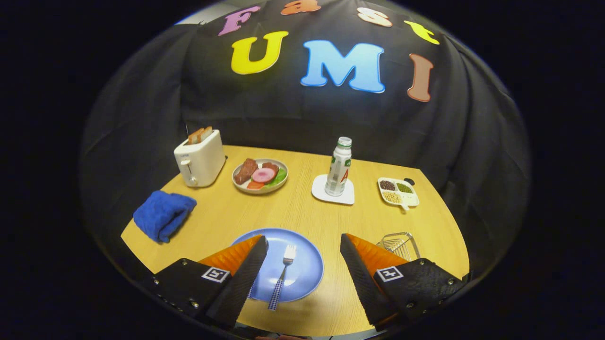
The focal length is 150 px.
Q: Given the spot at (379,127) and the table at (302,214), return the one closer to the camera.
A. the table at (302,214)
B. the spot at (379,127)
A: A
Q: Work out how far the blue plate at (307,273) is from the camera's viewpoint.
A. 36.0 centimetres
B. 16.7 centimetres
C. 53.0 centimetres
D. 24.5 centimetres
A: D
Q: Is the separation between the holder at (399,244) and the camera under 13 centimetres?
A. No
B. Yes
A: A
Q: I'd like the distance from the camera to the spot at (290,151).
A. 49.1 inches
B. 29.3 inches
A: B
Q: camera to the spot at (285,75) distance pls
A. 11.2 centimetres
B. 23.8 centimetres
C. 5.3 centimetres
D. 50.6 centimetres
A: D
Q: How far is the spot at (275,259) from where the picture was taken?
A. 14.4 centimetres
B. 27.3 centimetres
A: B
